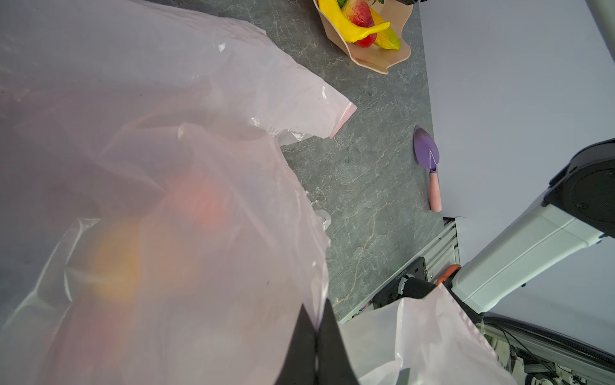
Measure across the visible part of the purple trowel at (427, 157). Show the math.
True size: about 19.7 cm
Endpoints: (419, 126), (441, 205)
Size in pixels = sqrt((441 - 419)^2 + (205 - 126)^2) = 82 px
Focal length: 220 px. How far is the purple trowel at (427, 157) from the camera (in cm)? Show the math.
Distance from the camera = focal length * true size / size in pixels = 220 * 19.7 / 82 = 52.9 cm
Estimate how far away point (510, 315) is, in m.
0.609
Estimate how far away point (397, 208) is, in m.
0.475
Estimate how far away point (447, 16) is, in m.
0.534
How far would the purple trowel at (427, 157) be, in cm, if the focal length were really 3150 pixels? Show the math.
Distance from the camera = focal length * true size / size in pixels = 3150 * 19.7 / 82 = 756.8 cm
